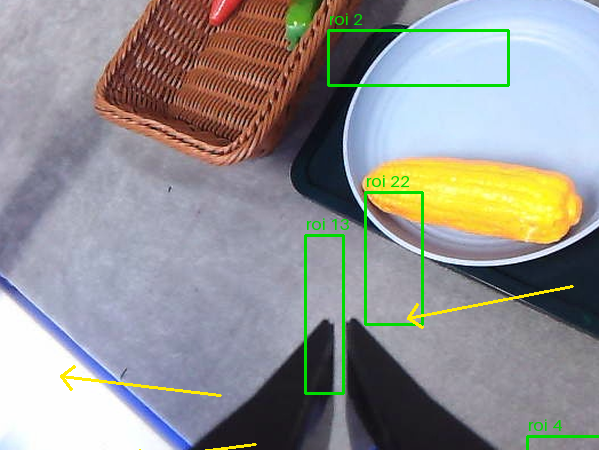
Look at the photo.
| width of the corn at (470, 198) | 1.7 inches |
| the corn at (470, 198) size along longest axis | 5.3 inches |
